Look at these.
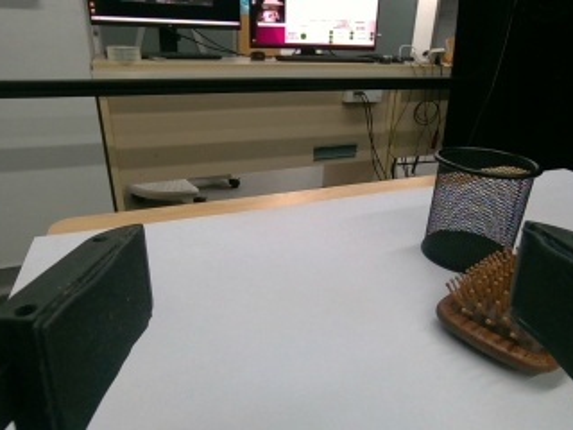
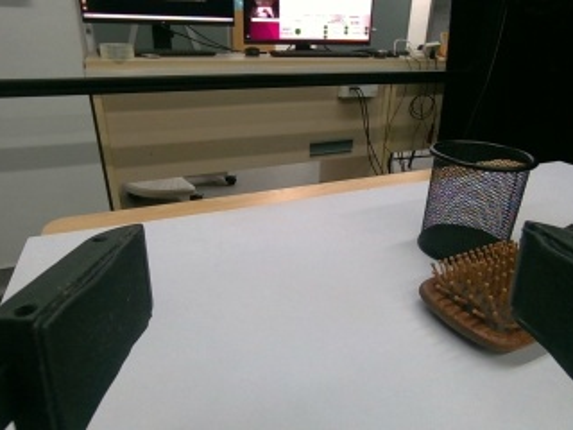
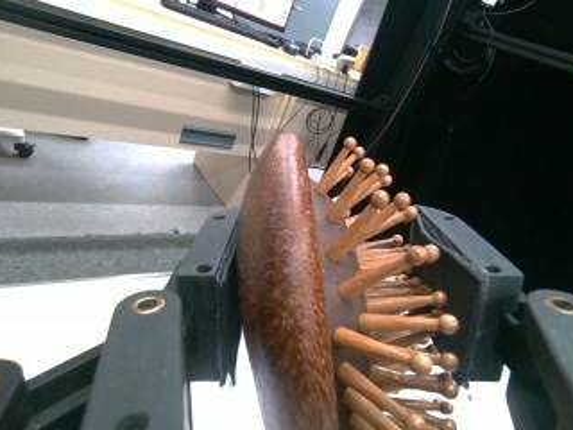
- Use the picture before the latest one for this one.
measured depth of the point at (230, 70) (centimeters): 139
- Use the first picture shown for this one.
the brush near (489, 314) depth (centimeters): 26
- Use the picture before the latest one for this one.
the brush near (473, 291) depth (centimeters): 27
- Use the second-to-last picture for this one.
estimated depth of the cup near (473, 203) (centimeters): 33
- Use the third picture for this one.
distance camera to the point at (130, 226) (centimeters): 145
